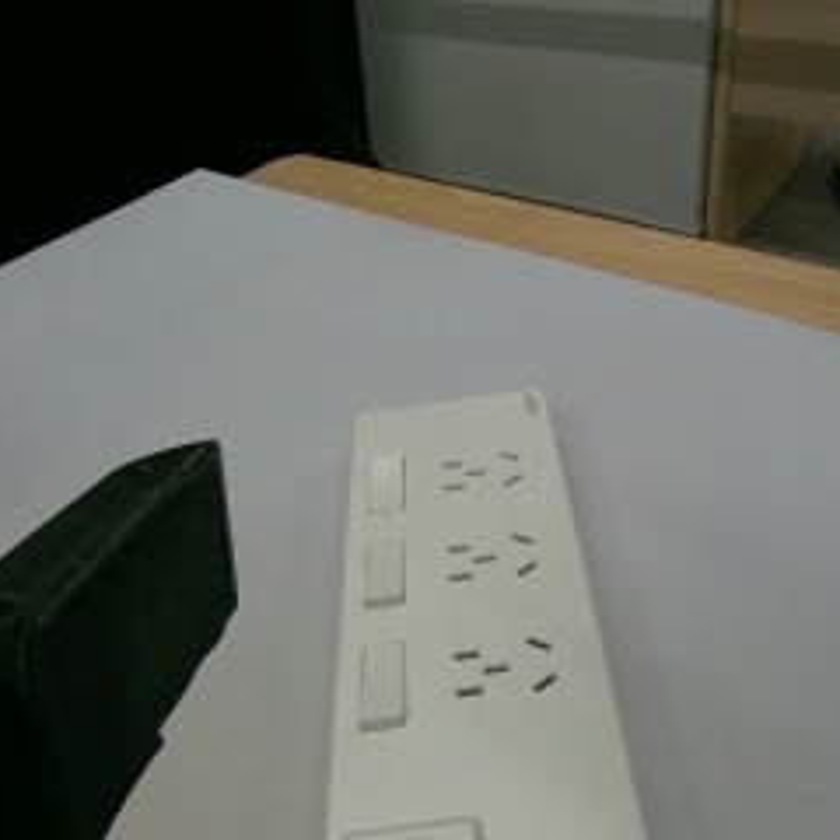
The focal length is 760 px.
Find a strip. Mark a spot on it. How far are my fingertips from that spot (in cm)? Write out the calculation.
Where the fingertips would meet: pixel (562, 463), depth ≈ 11.2 cm
Strip: pixel (463, 645), depth ≈ 24.4 cm
Forward = object depth − fingertip depth = 24.4 − 11.2 = 13.2 cm
Right of the fingertips ≈ -2.1 cm
Down from the fingertips ≈ 6.6 cm
Straight-line distance = √(forward² + right² + down²) = √(13.2² + (-2.1)² + 6.6²) = 14.9 cm
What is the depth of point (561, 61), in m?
1.514
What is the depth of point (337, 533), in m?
0.317
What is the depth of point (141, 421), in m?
0.390
